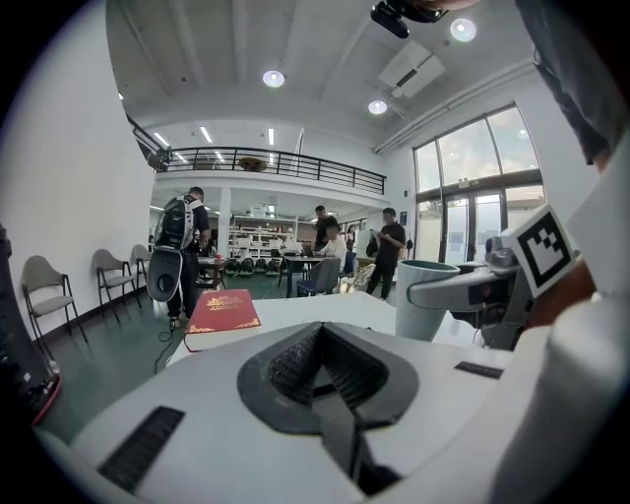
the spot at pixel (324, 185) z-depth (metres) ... 4.1
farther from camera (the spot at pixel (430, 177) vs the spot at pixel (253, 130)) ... spot at pixel (253, 130)
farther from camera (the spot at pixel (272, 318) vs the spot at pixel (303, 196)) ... spot at pixel (303, 196)
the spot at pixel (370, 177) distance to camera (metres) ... 4.7
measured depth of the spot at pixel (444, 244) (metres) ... 3.2
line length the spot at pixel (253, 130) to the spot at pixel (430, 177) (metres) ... 6.4
